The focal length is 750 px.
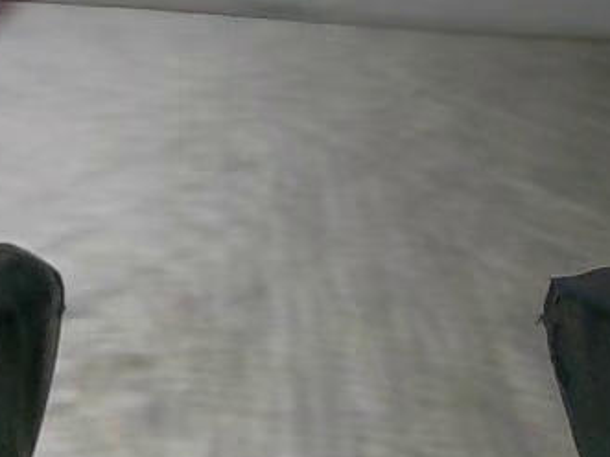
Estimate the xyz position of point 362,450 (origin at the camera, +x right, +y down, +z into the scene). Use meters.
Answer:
(0.044, 0.175, 0.596)

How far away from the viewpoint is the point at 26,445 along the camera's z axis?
88 millimetres

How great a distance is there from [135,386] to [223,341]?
94 millimetres

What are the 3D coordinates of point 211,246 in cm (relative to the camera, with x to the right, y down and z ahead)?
(-10.1, 1.9, 79.4)

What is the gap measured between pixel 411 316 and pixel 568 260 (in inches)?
8.85

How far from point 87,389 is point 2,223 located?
267 mm

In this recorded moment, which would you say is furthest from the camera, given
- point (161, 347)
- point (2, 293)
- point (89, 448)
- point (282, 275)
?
point (282, 275)

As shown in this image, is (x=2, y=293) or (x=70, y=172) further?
(x=70, y=172)

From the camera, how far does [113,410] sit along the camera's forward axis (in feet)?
1.959

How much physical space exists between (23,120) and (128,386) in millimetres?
500

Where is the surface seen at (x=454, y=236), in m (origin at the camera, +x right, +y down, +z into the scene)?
(0.165, 0.010, 0.867)

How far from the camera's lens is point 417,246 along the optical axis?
840 millimetres

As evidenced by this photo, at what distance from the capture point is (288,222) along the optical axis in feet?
2.787

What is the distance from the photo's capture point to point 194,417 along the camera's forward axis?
0.600m

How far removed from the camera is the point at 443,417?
636 millimetres

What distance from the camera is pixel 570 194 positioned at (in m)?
0.983

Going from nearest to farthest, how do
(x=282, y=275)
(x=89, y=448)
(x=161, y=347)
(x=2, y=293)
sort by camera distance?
(x=2, y=293), (x=89, y=448), (x=161, y=347), (x=282, y=275)

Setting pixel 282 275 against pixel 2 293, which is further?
pixel 282 275

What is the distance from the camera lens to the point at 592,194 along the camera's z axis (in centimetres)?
99.0

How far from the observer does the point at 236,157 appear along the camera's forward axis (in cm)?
95.4

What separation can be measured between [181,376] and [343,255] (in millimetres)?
247

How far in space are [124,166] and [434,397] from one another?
47.0cm

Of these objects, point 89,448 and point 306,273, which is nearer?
point 89,448
